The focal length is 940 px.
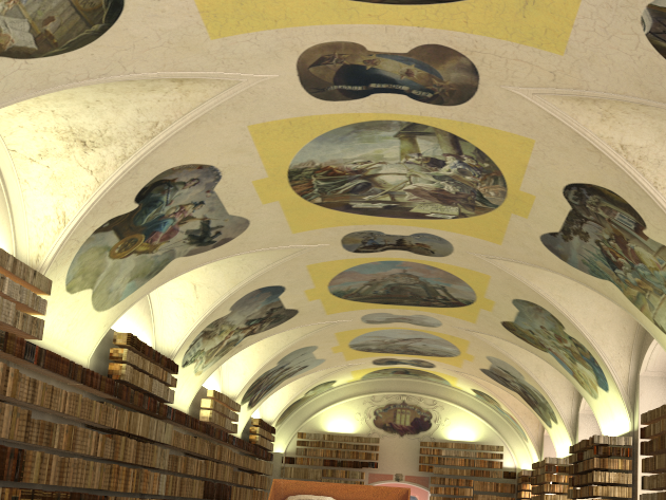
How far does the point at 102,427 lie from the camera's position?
17.4 meters

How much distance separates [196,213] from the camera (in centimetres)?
1655

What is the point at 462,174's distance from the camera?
15.8 meters

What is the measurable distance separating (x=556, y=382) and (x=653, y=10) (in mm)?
20030

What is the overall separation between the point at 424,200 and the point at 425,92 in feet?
14.7

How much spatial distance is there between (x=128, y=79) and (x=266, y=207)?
576cm

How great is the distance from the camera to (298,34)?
11.8m

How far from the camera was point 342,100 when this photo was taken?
44.6 feet

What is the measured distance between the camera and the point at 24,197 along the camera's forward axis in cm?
1428

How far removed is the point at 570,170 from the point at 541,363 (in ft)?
48.7

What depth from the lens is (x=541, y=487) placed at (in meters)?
28.7

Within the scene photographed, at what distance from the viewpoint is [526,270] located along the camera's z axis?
65.4 feet

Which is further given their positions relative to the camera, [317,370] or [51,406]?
[317,370]

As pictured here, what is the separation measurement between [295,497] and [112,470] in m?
10.2

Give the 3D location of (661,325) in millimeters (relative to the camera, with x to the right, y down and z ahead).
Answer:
(5887, 1334, 16476)

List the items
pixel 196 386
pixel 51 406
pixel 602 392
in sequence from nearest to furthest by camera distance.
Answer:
1. pixel 51 406
2. pixel 602 392
3. pixel 196 386

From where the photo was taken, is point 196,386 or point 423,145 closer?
point 423,145

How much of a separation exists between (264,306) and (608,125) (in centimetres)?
1271

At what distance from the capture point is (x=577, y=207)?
49.9ft

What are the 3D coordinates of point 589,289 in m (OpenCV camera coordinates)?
(5.52, 0.83, 19.92)

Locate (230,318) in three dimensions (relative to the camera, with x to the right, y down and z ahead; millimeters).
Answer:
(-2513, 1695, 23114)

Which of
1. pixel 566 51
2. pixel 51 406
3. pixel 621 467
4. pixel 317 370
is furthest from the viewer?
pixel 317 370

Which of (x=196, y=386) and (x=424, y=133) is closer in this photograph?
(x=424, y=133)
